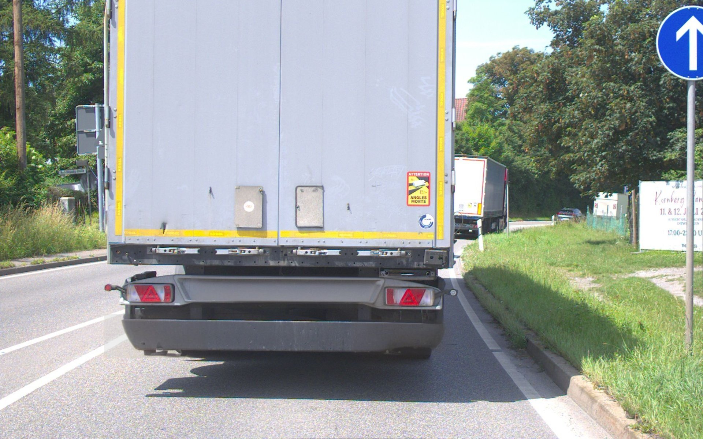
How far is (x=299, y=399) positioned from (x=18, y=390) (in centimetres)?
223

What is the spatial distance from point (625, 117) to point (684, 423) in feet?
93.4

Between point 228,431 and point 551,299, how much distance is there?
29.6 ft

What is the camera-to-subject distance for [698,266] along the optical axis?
28605 mm

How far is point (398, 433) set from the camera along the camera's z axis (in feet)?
27.0

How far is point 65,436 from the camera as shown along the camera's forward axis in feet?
26.2

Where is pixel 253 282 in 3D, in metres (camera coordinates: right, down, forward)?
(-0.87, 0.61, 11.42)

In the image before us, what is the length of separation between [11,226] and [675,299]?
14511 mm

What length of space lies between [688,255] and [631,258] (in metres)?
1.72

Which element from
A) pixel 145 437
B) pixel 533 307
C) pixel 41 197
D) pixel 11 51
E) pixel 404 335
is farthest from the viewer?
pixel 11 51

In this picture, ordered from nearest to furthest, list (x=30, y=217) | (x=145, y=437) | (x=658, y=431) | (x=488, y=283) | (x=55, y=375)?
(x=658, y=431) → (x=145, y=437) → (x=55, y=375) → (x=488, y=283) → (x=30, y=217)

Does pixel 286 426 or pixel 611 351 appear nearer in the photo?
pixel 286 426

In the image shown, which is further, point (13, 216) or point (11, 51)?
point (11, 51)

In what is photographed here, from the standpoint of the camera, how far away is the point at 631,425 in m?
7.86

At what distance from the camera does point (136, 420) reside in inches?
340

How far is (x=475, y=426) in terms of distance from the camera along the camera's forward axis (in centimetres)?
862

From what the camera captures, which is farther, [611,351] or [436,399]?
[611,351]

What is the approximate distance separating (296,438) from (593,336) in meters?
4.77

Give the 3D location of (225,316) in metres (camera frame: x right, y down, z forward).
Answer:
(-0.99, 0.80, 9.99)

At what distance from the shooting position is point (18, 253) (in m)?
27.4

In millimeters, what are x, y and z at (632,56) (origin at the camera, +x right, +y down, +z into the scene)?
(8013, -4463, 35473)

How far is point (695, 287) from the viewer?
2319 centimetres

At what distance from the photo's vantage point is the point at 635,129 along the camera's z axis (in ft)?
114
